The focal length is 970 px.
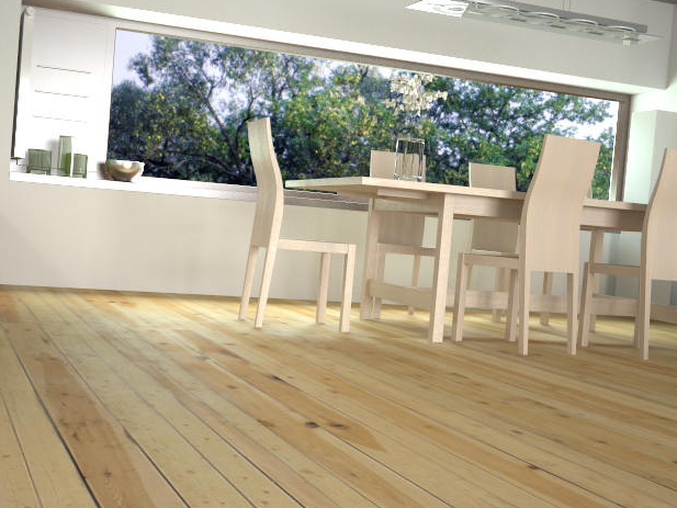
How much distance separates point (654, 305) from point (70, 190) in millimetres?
3538

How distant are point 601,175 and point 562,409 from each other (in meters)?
5.28

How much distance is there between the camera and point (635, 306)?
568 centimetres

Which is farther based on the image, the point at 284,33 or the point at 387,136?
the point at 387,136

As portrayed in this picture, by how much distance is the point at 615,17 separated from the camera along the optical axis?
7508 millimetres

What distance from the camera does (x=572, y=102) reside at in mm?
7919

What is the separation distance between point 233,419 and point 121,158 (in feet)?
14.2

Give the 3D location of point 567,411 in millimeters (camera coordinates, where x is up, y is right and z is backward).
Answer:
(-495, 717, -3086)

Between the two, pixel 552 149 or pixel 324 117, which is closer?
pixel 552 149

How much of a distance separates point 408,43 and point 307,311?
86.3 inches

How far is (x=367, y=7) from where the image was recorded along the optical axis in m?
6.71

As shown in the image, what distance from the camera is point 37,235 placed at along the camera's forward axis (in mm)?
5937

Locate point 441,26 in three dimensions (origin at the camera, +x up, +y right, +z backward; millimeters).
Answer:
(1608, 727, -6939)

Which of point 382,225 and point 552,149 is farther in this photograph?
point 382,225

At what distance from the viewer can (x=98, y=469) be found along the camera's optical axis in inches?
75.6

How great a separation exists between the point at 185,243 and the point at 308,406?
3673 millimetres

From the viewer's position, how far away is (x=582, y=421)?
2.94m

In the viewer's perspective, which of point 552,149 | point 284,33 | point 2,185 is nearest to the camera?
point 552,149

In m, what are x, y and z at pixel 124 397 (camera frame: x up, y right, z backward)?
(-0.40, -0.59, -2.67)

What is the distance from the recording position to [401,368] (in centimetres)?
374

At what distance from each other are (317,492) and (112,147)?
4980 millimetres

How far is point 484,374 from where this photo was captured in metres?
3.76

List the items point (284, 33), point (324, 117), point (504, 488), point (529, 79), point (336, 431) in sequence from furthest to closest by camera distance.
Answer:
point (529, 79) → point (324, 117) → point (284, 33) → point (336, 431) → point (504, 488)
